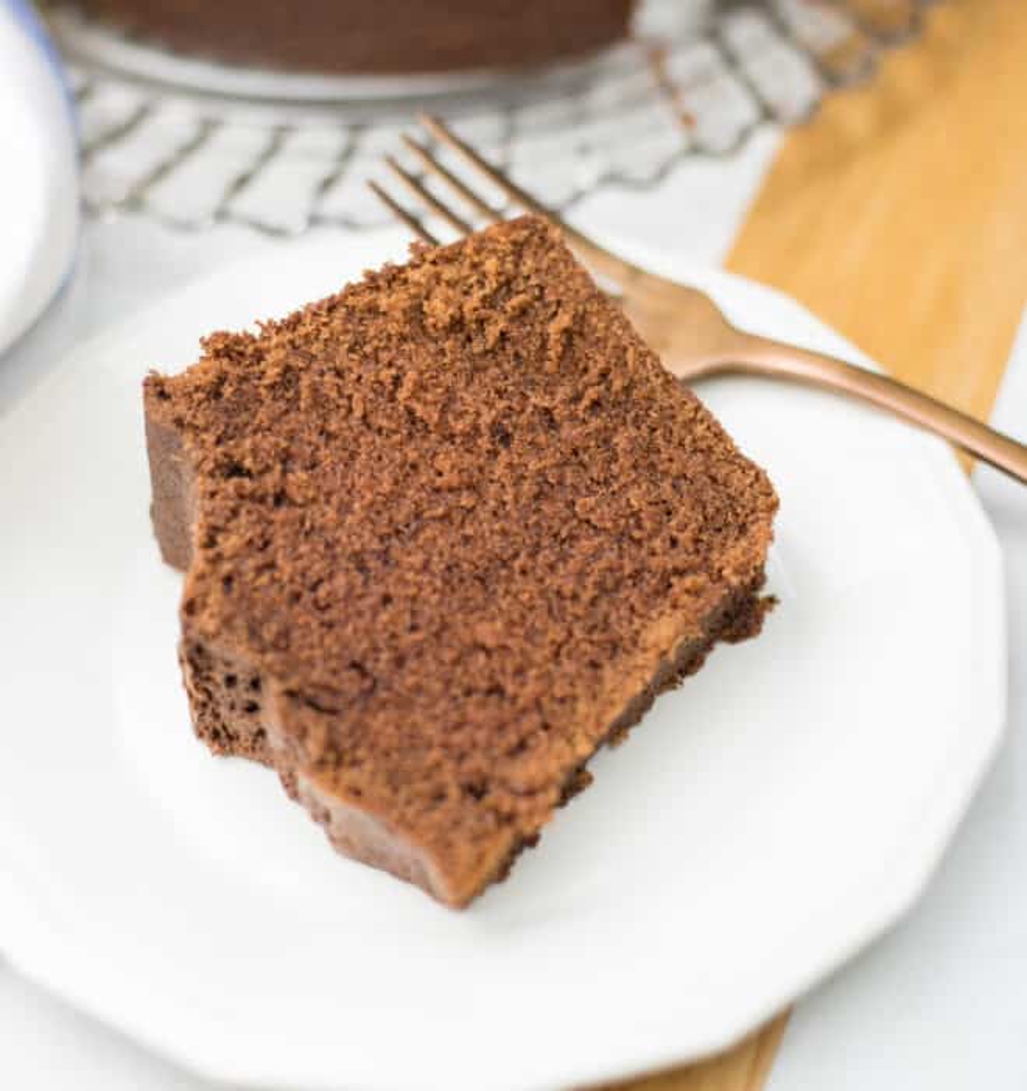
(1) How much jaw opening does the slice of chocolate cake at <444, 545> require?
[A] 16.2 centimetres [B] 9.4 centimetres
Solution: [B]
